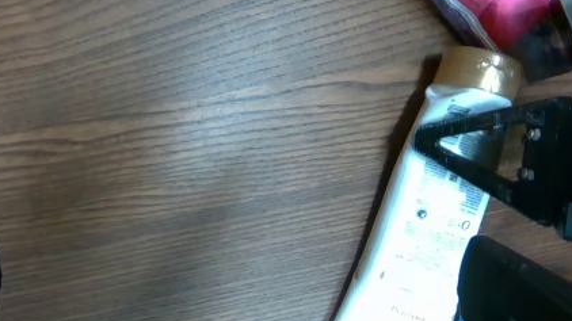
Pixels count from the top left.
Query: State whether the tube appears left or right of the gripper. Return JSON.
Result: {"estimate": "right"}
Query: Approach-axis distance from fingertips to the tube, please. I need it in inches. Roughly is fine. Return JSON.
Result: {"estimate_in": 5}
